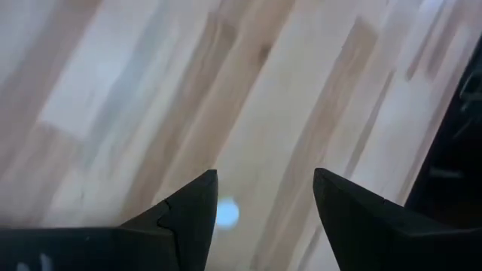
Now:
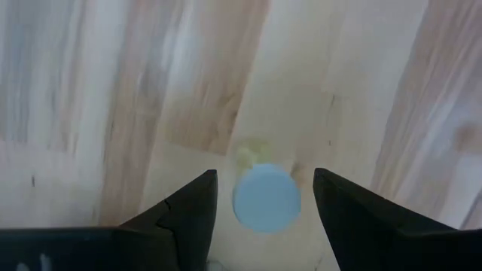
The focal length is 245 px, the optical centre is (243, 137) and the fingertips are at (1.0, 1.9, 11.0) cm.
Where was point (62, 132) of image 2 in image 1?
[113, 165]
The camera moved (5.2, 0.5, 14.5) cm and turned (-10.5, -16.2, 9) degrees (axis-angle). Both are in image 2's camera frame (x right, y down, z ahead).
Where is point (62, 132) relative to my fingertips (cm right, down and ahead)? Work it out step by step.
In image 1: (113, 165)
Lens distortion: small
Corrected for the turn = (113, 165) rotated by (10.5, 16.2, -9) degrees = (195, 132)
Parallax in x = 195 - 62 = 133 px
Pixels from centre = 195 - 243 = -48 px
Depth = (focal length * move right - pixels from centre * move ahead) / parallax = (245 * 5.2 - (-48) * 14.5) / 133 = (1274 - (-696)) / 133 = 1970 / 133 = 14.8 cm
Right of the camera ~ -11.1 cm
Down from the camera ~ -0.4 cm
Offset = (right, down, depth) - fingertips = (-11.1, -0.4, 14.8) - (1.0, 1.9, 11.0) = (-12.1, -2.3, 3.8) cm
Between the fingers? no
